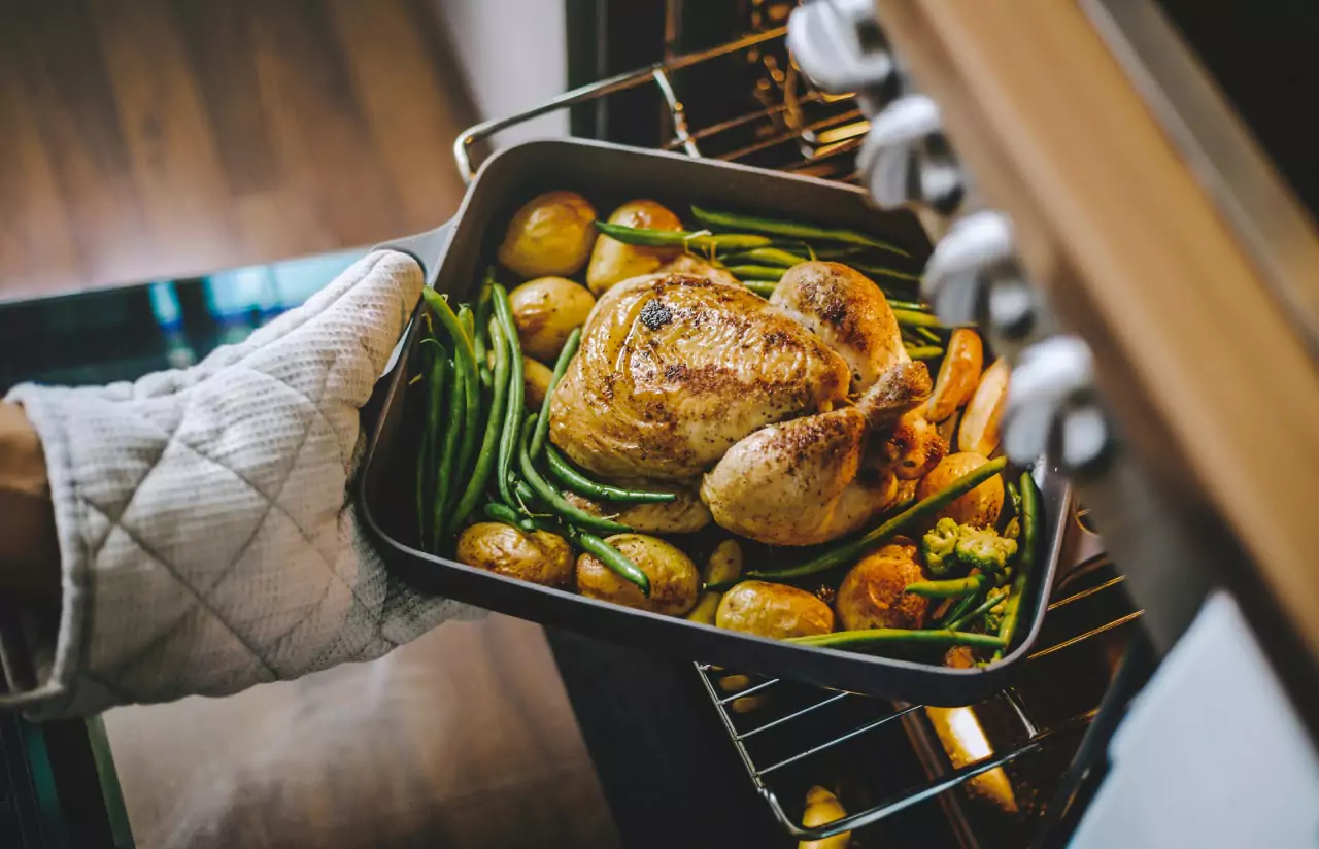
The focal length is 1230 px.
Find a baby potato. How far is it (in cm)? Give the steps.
Position in the image: (654, 513)
Edge pixels: (564, 496), (714, 517)
Span in pixels = sqrt((714 - 564)**2 + (517 - 496)**2) = 151 px
True span ~ 7.8 cm
Distance from the camera = focal length * true span / span in pixels = 1230 * 7.8 / 151 = 63.5 cm
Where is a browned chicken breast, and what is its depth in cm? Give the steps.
Position in the image: (684, 377)
Edge pixels: (550, 409), (827, 345)
Span in pixels = sqrt((827 - 550)**2 + (409 - 345)**2) = 284 px
True span ~ 14.2 cm
Distance from the camera = focal length * true span / span in pixels = 1230 * 14.2 / 284 = 61.5 cm
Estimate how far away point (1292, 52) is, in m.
0.48
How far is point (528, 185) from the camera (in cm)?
74.5
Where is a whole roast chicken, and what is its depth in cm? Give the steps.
Position in the image: (750, 397)
Edge pixels: (569, 368), (941, 439)
Span in pixels = sqrt((941 - 569)**2 + (439 - 368)**2) = 379 px
True span ~ 18.8 cm
Distance from the camera = focal length * true span / span in pixels = 1230 * 18.8 / 379 = 61.0 cm
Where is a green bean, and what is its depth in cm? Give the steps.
Position in the image: (880, 532)
Edge pixels: (714, 589), (1007, 463)
Span in pixels = sqrt((1007 - 714)**2 + (589 - 463)**2) = 319 px
True span ~ 16.2 cm
Distance from the camera = focal length * true span / span in pixels = 1230 * 16.2 / 319 = 62.5 cm
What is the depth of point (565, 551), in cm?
63.3
